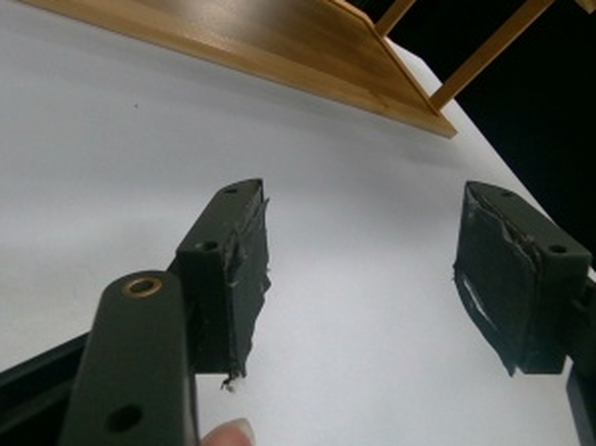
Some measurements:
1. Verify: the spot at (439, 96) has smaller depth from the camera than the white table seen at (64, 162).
no
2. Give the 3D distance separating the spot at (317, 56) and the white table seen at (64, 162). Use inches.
Looks like 10.5 inches.
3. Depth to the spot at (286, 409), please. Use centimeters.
It's 15.0 centimeters away.
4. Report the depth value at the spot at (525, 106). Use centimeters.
117.9 centimeters from the camera.
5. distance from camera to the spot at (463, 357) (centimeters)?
Around 23.5 centimeters.
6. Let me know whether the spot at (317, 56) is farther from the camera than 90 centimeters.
no
